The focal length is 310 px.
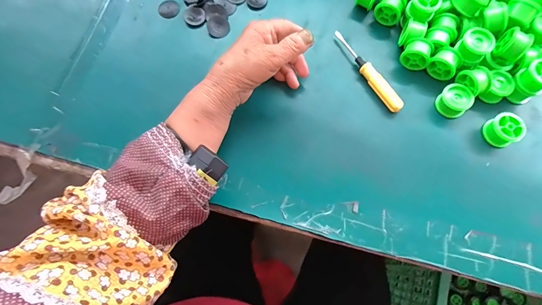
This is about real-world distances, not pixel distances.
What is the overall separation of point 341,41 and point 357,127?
11.7cm

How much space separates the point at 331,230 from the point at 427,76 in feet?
0.759

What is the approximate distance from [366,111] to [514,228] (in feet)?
0.658

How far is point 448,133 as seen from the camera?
14.04 inches

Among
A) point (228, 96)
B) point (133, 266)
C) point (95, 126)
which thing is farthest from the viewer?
point (95, 126)

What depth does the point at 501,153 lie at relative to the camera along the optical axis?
1.133 ft

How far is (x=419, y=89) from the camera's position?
1.248 ft

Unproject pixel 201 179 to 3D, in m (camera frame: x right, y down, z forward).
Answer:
(-0.058, 0.023, 0.258)

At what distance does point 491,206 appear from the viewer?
0.327 meters

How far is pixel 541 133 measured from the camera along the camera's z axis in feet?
1.156

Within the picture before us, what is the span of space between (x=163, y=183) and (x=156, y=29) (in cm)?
24.8

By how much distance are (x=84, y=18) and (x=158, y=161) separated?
0.859ft

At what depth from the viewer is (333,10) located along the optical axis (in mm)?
414

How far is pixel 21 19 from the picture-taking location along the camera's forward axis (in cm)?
37.3

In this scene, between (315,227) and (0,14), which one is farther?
(0,14)

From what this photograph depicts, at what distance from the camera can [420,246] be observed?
0.313 m

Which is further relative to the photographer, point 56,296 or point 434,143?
point 434,143

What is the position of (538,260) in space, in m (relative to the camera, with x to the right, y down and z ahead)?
(0.276, 0.112, 0.308)

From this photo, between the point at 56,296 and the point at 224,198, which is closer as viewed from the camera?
the point at 56,296

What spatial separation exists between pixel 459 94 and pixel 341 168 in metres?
0.161

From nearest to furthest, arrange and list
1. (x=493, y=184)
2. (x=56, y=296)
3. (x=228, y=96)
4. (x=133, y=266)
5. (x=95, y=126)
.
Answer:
1. (x=56, y=296)
2. (x=133, y=266)
3. (x=228, y=96)
4. (x=493, y=184)
5. (x=95, y=126)

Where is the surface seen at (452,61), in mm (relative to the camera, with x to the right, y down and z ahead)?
(211, -105, 355)

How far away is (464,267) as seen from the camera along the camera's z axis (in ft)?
1.010
